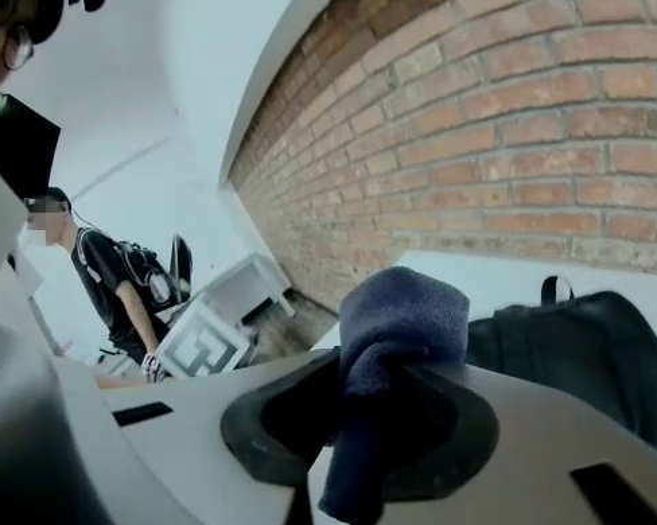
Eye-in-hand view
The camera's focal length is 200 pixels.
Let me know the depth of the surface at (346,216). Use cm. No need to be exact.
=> 76
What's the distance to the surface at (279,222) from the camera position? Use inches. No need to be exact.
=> 56
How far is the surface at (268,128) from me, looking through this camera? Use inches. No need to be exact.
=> 33
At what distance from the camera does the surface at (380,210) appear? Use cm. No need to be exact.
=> 61
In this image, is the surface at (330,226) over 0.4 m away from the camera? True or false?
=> true
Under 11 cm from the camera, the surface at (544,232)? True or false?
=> false
